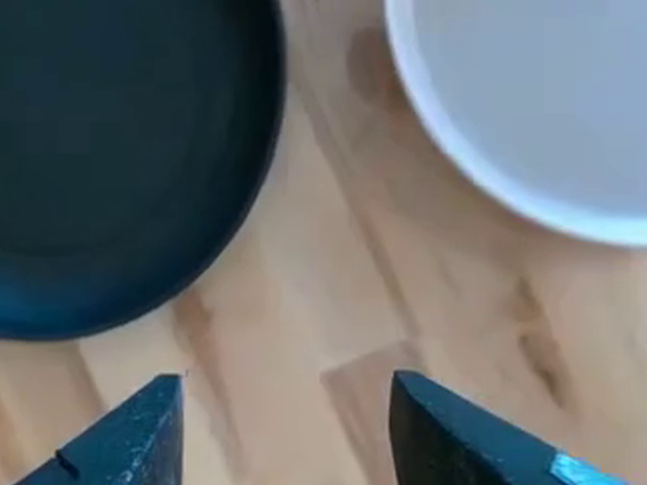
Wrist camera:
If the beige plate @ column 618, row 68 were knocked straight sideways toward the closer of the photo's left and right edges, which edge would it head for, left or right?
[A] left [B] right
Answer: [B]
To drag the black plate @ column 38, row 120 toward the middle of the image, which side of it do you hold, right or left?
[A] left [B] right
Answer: [B]
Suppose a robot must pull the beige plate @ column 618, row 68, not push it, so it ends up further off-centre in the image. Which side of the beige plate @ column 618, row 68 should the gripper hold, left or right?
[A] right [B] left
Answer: [A]
